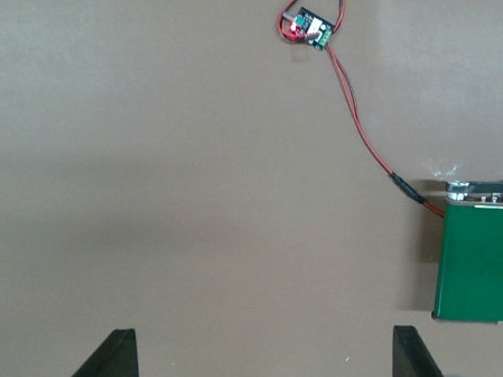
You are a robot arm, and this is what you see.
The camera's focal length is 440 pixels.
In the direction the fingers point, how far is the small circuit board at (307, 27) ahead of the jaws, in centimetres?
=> Looks like 39.7cm.
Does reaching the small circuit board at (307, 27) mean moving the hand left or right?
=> Going by the photo, right.
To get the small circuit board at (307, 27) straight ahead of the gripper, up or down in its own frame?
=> Move the gripper up.
